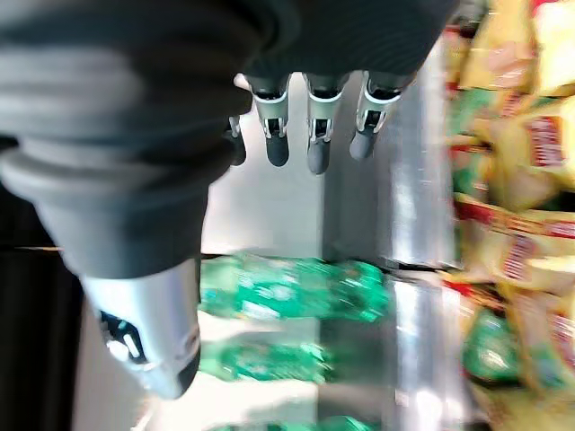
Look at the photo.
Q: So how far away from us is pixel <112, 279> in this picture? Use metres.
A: 0.061 m
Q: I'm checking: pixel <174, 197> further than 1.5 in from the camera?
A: yes
